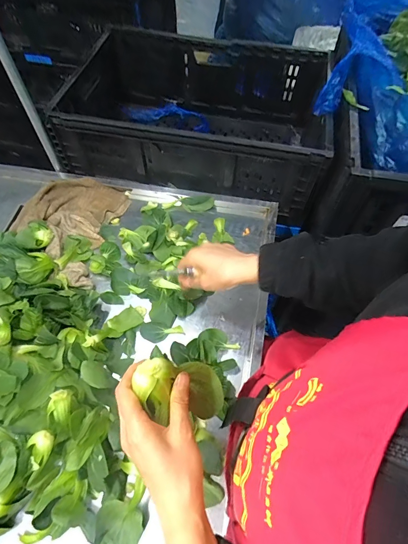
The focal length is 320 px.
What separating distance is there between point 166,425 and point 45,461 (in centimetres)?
24.6

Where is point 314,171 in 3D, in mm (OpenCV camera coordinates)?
(228, -208, 664)

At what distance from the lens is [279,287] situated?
1.398ft

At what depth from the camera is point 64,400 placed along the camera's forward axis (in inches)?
19.12

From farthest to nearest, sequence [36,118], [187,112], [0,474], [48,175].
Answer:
[187,112] > [48,175] > [36,118] > [0,474]

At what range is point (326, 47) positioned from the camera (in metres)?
1.309

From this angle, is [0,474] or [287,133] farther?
[287,133]

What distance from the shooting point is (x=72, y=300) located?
543 millimetres

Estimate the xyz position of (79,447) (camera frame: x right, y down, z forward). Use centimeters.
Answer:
(-18.2, 25.7, 47.3)

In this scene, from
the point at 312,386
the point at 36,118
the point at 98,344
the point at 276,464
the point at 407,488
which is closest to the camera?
the point at 407,488

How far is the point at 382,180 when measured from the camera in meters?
0.531

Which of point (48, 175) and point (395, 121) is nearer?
point (395, 121)

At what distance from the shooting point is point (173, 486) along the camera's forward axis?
29.4cm

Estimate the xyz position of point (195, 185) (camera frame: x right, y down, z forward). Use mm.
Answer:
(-21, -206, 765)

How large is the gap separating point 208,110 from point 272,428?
97.2 centimetres

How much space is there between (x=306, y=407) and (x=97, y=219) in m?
0.607

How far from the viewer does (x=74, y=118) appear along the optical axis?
661 mm

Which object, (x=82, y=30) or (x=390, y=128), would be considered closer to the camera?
(x=390, y=128)

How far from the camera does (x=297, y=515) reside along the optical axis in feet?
0.643

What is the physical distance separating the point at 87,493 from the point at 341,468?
451 mm

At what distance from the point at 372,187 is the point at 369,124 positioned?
15.4 centimetres

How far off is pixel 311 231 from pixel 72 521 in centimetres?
72.0

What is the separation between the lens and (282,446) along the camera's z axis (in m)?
0.249
